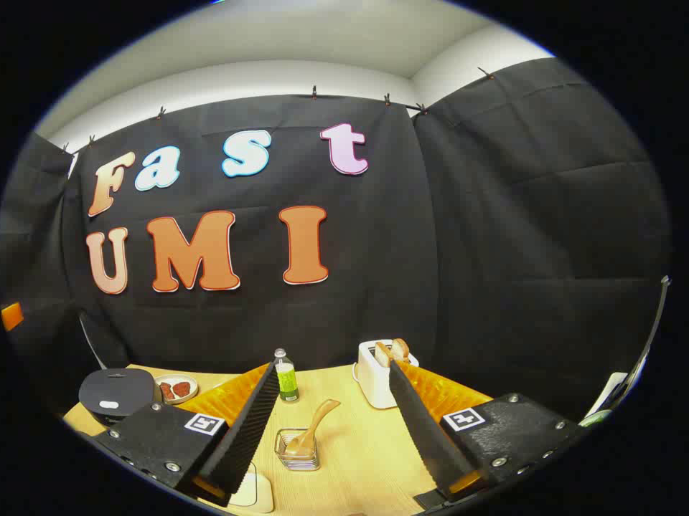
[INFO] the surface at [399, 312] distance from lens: 90.3 cm.
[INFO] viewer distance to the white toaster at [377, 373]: 48.8 cm.
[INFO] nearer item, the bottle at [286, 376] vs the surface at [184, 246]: The bottle at [286, 376].
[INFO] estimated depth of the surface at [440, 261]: 91.7 cm.
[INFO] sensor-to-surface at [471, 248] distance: 77.9 cm.
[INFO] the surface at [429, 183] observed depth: 94.8 cm.
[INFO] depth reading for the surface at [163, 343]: 66.3 cm.
